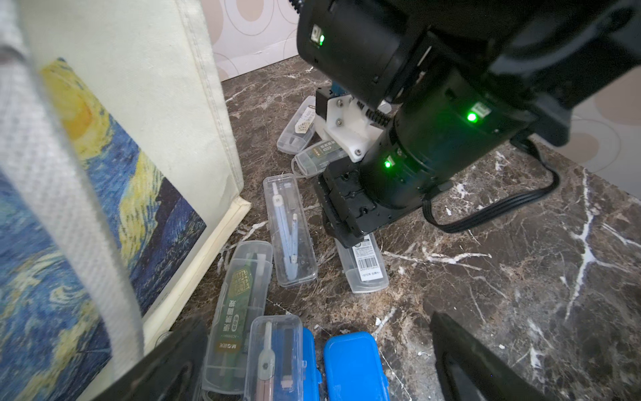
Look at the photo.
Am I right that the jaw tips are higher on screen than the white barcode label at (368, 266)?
no

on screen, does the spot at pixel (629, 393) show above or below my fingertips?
below

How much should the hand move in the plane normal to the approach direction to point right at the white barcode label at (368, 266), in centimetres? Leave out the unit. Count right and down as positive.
[5, 8]

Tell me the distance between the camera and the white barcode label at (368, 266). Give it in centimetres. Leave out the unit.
24

